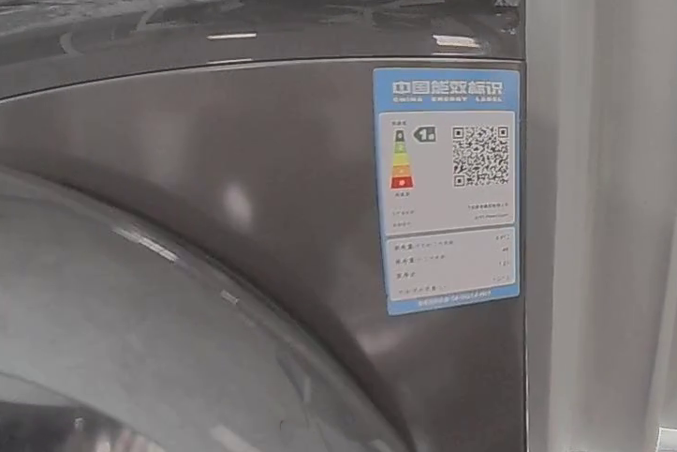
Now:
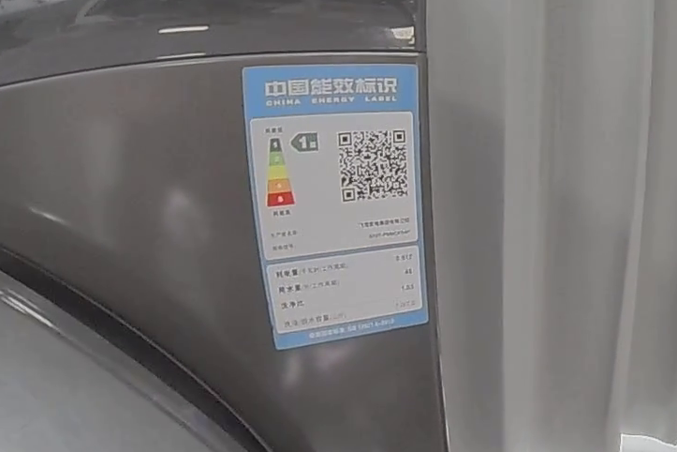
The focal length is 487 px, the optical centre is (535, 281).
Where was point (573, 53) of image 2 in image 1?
[623, 57]
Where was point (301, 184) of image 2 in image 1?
[420, 170]
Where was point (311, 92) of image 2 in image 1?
[431, 91]
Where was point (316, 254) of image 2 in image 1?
[429, 232]
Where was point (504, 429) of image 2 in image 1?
[548, 417]
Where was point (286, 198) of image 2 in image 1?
[407, 182]
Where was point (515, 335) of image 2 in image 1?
[563, 327]
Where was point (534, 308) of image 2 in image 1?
[580, 301]
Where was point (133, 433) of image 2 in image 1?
[267, 383]
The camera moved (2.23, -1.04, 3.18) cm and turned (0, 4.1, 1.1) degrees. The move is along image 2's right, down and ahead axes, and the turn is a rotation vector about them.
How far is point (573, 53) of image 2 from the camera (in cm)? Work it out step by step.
Same point in image 1: (623, 57)
Lens distortion: too large to triangulate
Depth ≈ 71.7 cm
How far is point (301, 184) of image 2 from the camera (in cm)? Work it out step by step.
Same point in image 1: (420, 170)
Lens distortion: too large to triangulate
Depth ≈ 17.1 cm
